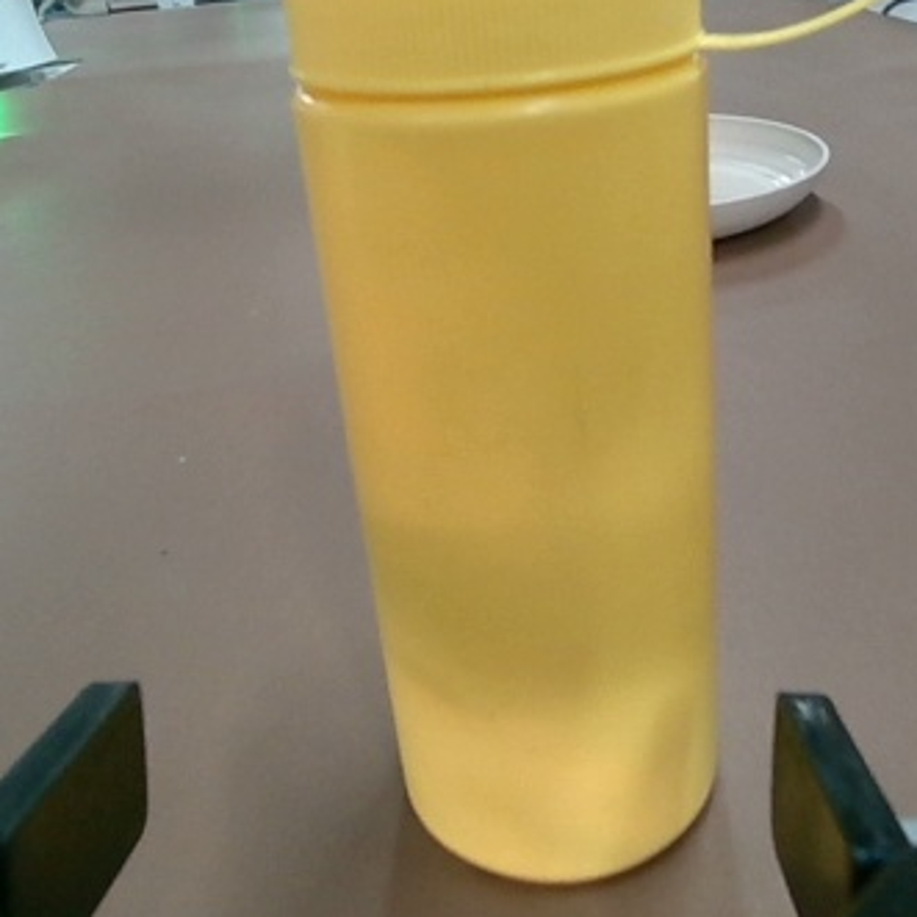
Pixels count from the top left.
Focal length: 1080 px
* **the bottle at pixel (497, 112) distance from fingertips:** 92 mm
